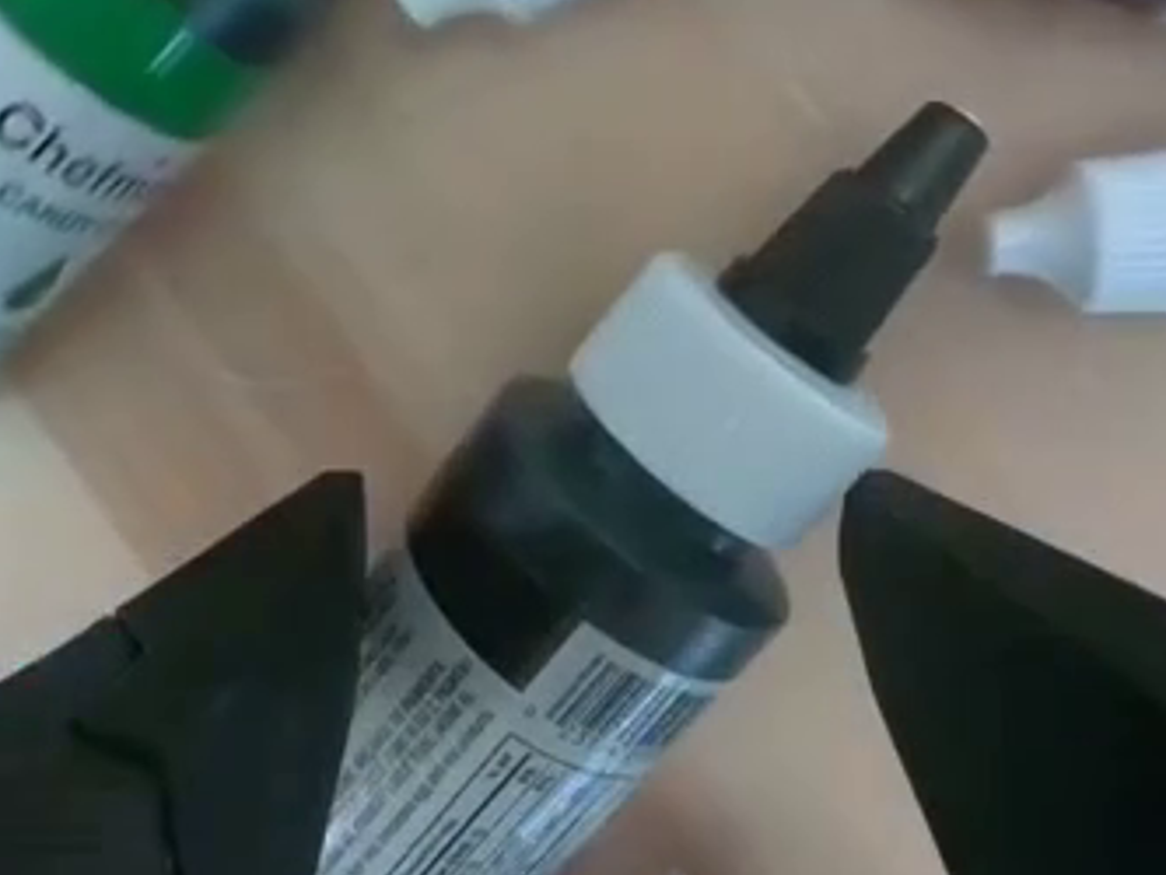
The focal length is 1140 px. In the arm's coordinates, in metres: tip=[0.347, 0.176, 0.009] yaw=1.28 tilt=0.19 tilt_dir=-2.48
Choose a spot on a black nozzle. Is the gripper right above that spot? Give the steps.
Black nozzle: at (817, 288)
Going straight down, the gripper lands at: (605, 510)
Gap right in the picture ≈ 0.018 m
Gap up in the picture ≈ 0.023 m
Picture right, in the arm's axes = (cos(yaw), sin(yaw)) = (cos(1.28), sin(1.28)) = (0.287, 0.958)
Picture up, in the arm's axes = (-sin(yaw), cos(yaw)) = (-0.958, 0.287)
Move = gap right · picture right + gap up · picture up = 0.018 · (0.287, 0.958) + 0.023 · (-0.958, 0.287) = (-0.017, 0.024) m
Goal = tip + move = (0.347, 0.176) + (-0.017, 0.024) = (0.330, 0.200) m
Distance to move = √((-0.017)² + 0.024²) = 0.029 m
Lined up (within 0.02 m)? 0.029 ≥ 0.02, so no
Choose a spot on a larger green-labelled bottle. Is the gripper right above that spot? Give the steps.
Larger green-labelled bottle: at (54, 15)
Going straight down, the gripper lands at: (605, 510)
Gap right in the picture ≈ -0.044 m
Gap up in the picture ≈ 0.045 m
Picture right, in the arm's axes = (cos(yaw), sin(yaw)) = (cos(1.28), sin(1.28)) = (0.287, 0.958)
Picture up, in the arm's axes = (-sin(yaw), cos(yaw)) = (-0.958, 0.287)
Move = gap right · picture right + gap up · picture up = -0.044 · (0.287, 0.958) + 0.045 · (-0.958, 0.287) = (-0.056, -0.029) m
Goal = tip + move = (0.347, 0.176) + (-0.056, -0.029) = (0.291, 0.147) m
Distance to move = √((-0.056)² + (-0.029)²) = 0.063 m
Lined up (within 0.02 m)? 0.063 ≥ 0.02, so no
